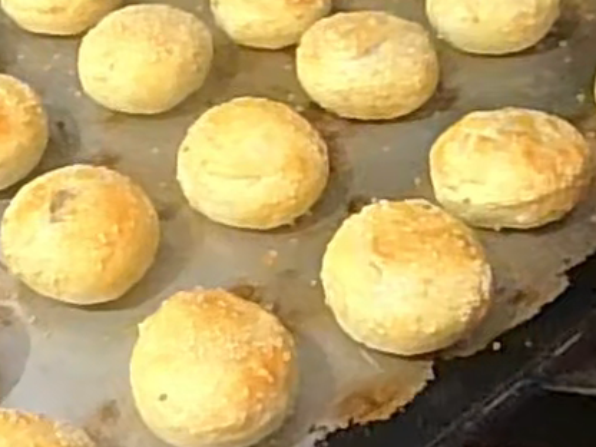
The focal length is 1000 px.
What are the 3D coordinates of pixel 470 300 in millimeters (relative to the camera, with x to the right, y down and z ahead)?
(62, 28, 364)

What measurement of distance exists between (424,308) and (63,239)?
13.7cm

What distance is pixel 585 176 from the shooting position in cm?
40.9

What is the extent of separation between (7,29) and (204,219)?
0.540 ft

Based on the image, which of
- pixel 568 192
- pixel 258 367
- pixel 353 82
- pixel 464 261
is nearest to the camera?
pixel 258 367

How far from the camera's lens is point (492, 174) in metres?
0.406

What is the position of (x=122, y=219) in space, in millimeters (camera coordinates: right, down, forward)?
(-68, -1, 381)

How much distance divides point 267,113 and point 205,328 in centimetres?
11.6

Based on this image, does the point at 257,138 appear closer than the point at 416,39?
Yes

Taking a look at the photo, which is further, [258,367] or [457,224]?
[457,224]

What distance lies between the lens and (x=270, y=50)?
0.488m

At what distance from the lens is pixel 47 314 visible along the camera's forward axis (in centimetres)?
38.8

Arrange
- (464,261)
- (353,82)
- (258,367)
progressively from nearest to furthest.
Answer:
(258,367) → (464,261) → (353,82)

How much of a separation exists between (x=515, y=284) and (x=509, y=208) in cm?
3.1

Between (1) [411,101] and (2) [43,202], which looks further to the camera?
(1) [411,101]

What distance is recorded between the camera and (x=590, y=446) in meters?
0.516

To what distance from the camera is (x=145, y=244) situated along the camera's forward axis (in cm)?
38.5

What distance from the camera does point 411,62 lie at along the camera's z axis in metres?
0.454

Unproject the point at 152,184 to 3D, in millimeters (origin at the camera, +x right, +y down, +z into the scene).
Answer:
(-64, -17, 436)

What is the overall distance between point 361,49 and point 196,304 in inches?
6.32

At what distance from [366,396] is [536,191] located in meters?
0.110

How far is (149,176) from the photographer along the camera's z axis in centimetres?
43.8

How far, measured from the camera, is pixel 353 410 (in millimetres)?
357
